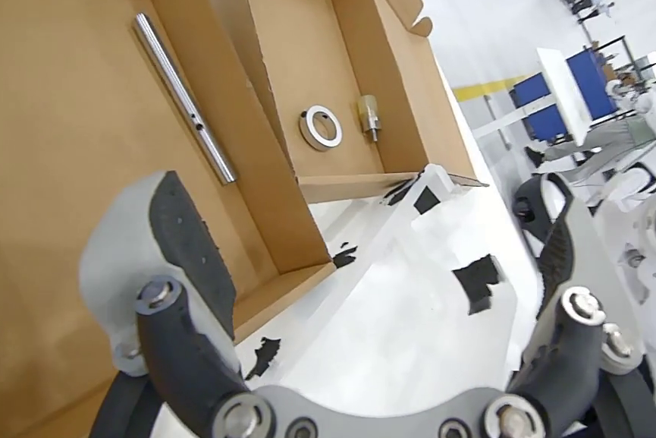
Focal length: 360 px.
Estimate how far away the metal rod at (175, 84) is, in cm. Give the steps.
Physical size ≈ 15.4 cm
Opposite edges: (137, 14), (229, 182)
Size in pixels = √((229 - 137)² + (182 - 14)²) = 192 px
Distance = focal length · physical size / size in pixels = 360 · 15.4 / 192 = 28.9 cm
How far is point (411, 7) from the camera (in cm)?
63.3
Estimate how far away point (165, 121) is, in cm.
28.2
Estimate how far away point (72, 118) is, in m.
0.23
